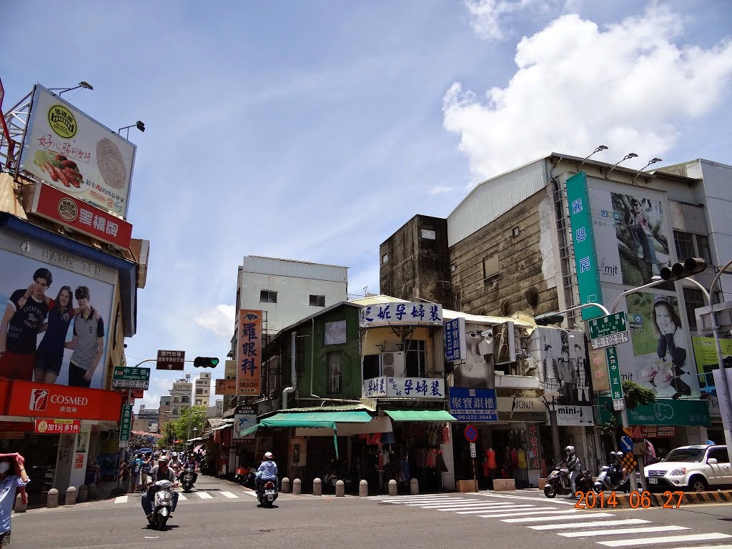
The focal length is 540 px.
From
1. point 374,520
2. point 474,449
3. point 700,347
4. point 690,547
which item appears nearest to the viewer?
point 690,547

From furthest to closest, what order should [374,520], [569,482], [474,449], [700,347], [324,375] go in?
[700,347]
[324,375]
[474,449]
[569,482]
[374,520]

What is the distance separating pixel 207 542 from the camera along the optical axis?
9500 millimetres

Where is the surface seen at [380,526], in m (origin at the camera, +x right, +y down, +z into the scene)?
(0.31, 5.27, 11.23)

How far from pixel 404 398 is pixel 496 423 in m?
6.09

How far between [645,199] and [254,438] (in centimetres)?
2684

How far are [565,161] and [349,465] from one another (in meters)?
21.5

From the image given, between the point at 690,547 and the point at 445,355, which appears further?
the point at 445,355

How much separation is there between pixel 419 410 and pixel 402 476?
2.78 m

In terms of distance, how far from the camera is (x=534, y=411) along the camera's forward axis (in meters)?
26.4

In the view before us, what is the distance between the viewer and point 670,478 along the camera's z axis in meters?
16.6

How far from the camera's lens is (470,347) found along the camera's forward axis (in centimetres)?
2552

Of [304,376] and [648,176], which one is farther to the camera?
[648,176]

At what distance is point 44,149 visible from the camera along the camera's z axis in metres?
21.7

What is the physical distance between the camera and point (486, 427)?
27.5 m

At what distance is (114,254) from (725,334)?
34720 mm

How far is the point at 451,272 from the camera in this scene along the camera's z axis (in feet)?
133

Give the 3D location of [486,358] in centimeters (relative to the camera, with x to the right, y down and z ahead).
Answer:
(576, 402, 2567)

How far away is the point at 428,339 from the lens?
2514 cm

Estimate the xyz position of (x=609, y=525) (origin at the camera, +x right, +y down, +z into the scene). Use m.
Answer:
(5.02, 5.18, 11.08)

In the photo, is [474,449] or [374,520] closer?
[374,520]

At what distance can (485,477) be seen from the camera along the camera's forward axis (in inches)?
978

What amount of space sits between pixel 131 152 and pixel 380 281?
81.2 feet
